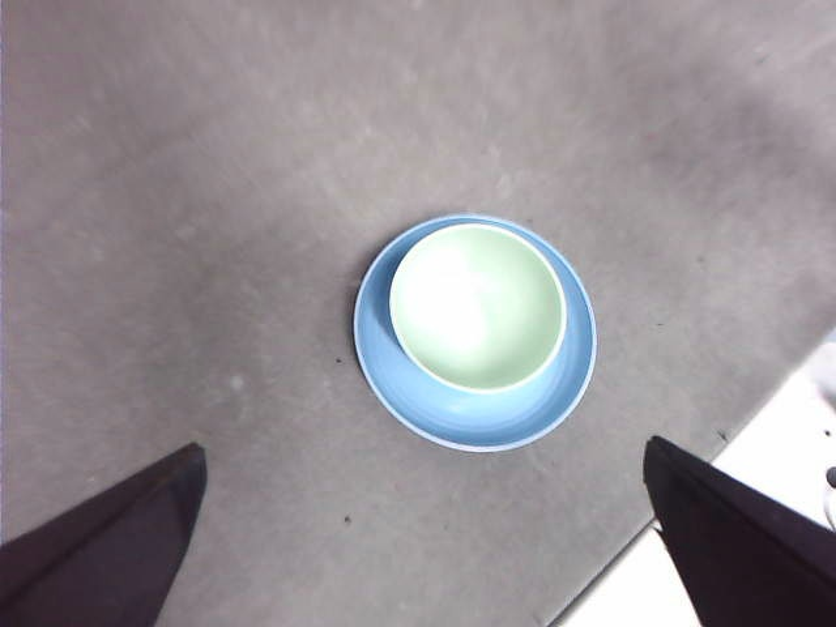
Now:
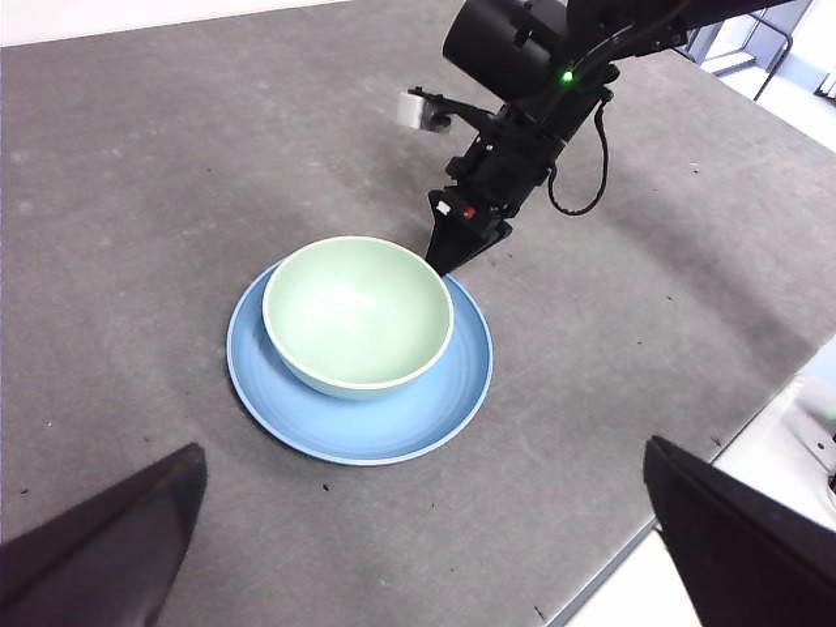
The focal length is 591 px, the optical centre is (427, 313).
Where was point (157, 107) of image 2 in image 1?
[119, 49]
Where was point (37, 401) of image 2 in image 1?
[77, 456]
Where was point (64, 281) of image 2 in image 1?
[71, 314]
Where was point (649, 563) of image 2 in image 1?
[645, 566]
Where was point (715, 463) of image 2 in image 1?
[716, 461]
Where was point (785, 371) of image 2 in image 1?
[810, 343]
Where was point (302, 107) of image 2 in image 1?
[285, 22]
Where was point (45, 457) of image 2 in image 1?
hidden
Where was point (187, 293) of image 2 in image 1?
[193, 314]
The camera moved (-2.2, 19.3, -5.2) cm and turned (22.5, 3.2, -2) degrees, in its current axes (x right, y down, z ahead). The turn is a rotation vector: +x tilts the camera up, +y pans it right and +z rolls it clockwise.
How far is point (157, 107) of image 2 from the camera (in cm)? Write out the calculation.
Same point in image 1: (119, 49)
Lens distortion: small
With the camera's turn undone = (119, 49) rotated by (-22.5, -3.2, 2) degrees = (111, 283)
Shift in y = 283 - 107 = 176 px
Pixels from centre = 283 - 313 = -30 px
Depth = (focal length * move down - pixels from centre * move ahead) / shift = (591 * 19.3 - (-30) * (-5.2)) / 176 = (11406.3 - 156) / 176 = 11250.3 / 176 = 63.9 cm
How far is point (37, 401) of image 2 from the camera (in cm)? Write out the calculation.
Same point in image 1: (77, 456)
Lens distortion: small
With the camera's turn undone = (77, 456) rotated by (-22.5, -3.2, 2) degrees = (-58, 739)
Shift in y = 739 - 401 = 338 px
Pixels from centre = 739 - 313 = 426 px
Depth = (focal length * move down - pixels from centre * move ahead) / shift = (591 * 19.3 - 426 * (-5.2)) / 338 = (11406.3 - (-2215.2)) / 338 = 13621.5 / 338 = 40.3 cm
